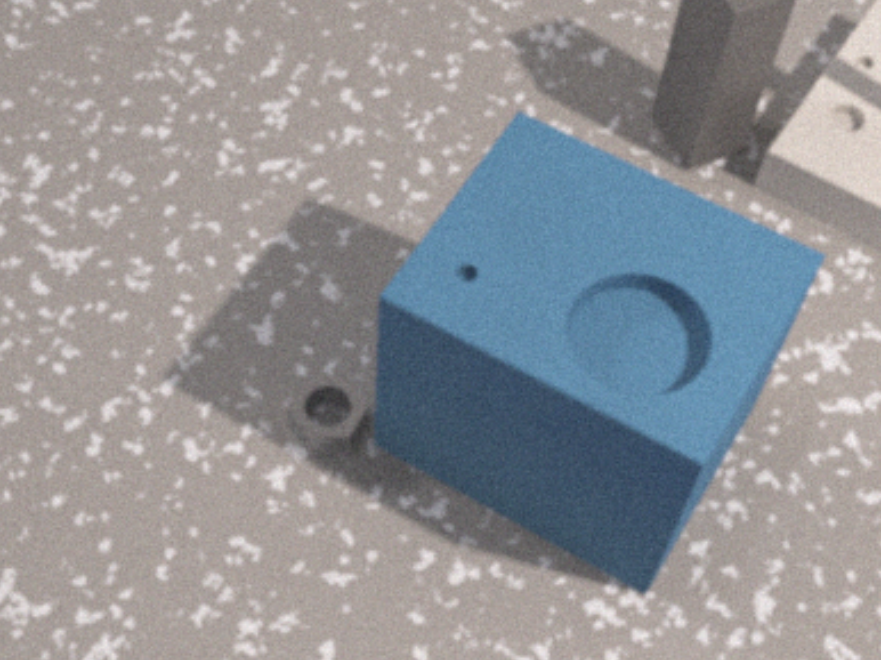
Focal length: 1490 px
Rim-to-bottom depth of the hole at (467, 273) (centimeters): 0.4
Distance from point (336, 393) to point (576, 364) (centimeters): 9.1
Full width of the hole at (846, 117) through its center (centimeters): 1.1
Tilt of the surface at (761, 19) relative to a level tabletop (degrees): 90
